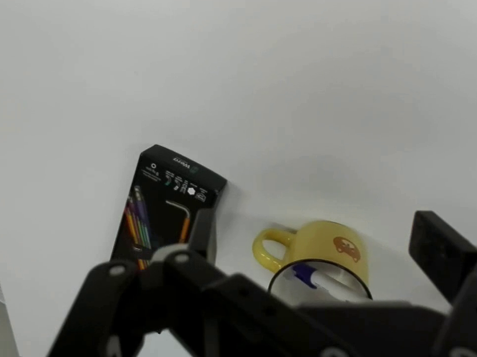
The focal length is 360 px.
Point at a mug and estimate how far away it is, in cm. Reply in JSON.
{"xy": [323, 261], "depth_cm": 31.9}
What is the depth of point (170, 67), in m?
0.380
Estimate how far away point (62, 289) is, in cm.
56.6
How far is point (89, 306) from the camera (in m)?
0.093
